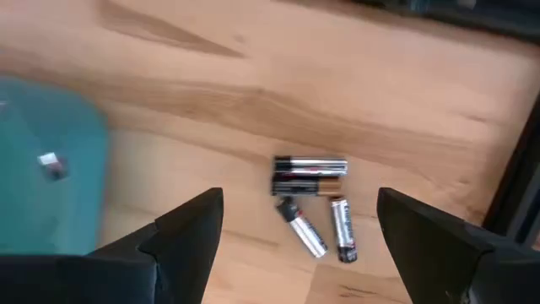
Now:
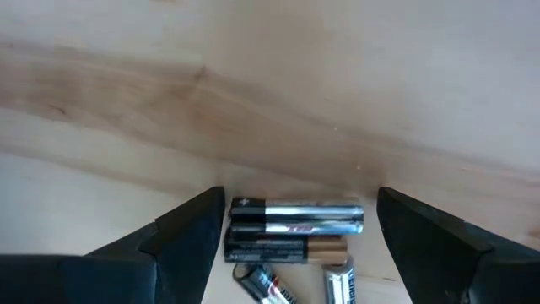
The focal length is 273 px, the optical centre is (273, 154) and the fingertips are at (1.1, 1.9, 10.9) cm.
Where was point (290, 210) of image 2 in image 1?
[305, 161]
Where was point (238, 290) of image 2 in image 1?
[276, 214]
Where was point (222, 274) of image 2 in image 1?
[268, 203]
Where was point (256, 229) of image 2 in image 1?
[286, 171]
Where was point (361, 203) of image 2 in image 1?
[345, 158]
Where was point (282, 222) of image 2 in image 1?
[301, 167]
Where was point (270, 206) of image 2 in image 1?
[296, 159]
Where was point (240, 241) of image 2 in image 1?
[278, 181]
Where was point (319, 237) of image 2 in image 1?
[325, 178]
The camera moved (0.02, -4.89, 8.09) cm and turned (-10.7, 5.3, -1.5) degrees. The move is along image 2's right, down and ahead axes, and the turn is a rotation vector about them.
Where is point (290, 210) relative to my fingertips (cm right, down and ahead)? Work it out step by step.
Match in image 1: (305, 161)
Lens distortion: small
With the camera's turn undone = (305, 161) rotated by (10.7, -5.3, 1.5) degrees = (280, 110)
Disparity in y = 110 - 210 = -100 px
Pixels from centre = 110 - 154 = -44 px
Depth = (focal length × move down - pixels from centre × move ahead) / disparity = (273 × (-4.89) - (-44) × 8.09) / (-100) = (-1334.97 - (-355.96)) / (-100) = -979.01 / (-100) = 9.8 cm
Right of the camera = (x - centre x) × depth / focal length = (290 - 273) × 9.8 / 273 = 0.6 cm
Down from the camera = (y - centre y) × depth / focal length = (210 - 154) × 9.8 / 273 = 2.0 cm
Offset = (right, down, depth) - fingertips = (0.6, 2.0, 9.8) - (1.1, 1.9, 10.9) = (-0.5, 0.1, -1.1) cm
Would the fingertips close on that exact spot? yes
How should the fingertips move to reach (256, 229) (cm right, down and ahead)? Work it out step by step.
Match in image 1: (286, 171)
Lens distortion: small
With the camera's turn undone = (286, 171) rotated by (10.7, -5.3, 1.5) degrees = (261, 120)
Disparity in y = 120 - 229 = -109 px
Pixels from centre = 120 - 154 = -34 px
Depth = (focal length × move down - pixels from centre × move ahead) / disparity = (273 × (-4.89) - (-34) × 8.09) / (-109) = (-1334.97 - (-275.06)) / (-109) = -1059.91 / (-109) = 9.7 cm
Right of the camera = (x - centre x) × depth / focal length = (256 - 273) × 9.7 / 273 = -0.6 cm
Down from the camera = (y - centre y) × depth / focal length = (229 - 154) × 9.7 / 273 = 2.7 cm
Offset = (right, down, depth) - fingertips = (-0.6, 2.7, 9.7) - (1.1, 1.9, 10.9) = (-1.7, 0.8, -1.2) cm
Would the fingertips close on that exact spot? yes
